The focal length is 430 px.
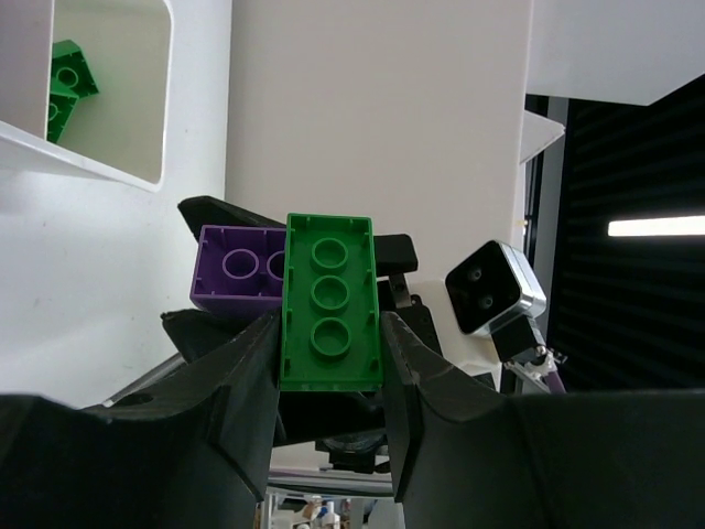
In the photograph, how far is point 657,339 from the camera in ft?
8.452

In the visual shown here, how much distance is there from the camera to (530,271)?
238 millimetres

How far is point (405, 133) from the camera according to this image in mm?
791

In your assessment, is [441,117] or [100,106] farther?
[441,117]

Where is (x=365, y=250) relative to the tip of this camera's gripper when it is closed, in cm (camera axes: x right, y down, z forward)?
(1.0, -2.4, 1.0)

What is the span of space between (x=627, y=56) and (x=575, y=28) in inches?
8.01

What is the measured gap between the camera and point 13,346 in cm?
30.7

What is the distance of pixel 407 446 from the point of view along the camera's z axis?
85mm

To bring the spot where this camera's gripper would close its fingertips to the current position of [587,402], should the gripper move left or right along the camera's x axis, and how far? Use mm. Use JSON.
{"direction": "right", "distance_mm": 24}

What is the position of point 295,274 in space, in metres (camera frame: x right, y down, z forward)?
(-0.021, 0.001, 0.149)

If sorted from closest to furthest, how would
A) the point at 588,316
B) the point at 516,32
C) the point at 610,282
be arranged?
1. the point at 516,32
2. the point at 610,282
3. the point at 588,316

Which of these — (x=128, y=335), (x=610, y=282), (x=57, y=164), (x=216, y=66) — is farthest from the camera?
(x=610, y=282)

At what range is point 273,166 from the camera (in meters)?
0.803

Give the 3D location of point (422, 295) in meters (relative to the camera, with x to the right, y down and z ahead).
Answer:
(0.040, 0.015, 0.255)

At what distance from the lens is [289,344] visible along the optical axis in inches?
5.34

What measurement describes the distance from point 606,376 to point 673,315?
741 mm

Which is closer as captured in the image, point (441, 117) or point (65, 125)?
point (65, 125)

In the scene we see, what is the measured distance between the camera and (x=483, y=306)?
9.07 inches

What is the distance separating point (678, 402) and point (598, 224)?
3587mm

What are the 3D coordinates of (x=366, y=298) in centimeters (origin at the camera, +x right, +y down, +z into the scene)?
(0.4, 0.9, 14.8)

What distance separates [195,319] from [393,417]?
0.254 ft

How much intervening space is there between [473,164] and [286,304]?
727mm

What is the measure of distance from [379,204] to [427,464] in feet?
2.485

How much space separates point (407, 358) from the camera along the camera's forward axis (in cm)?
9.9

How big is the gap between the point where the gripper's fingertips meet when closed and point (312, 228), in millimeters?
35

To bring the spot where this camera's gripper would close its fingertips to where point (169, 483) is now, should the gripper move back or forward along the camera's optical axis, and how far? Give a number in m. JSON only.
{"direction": "back", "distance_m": 0.092}

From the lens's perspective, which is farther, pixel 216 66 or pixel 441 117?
pixel 441 117
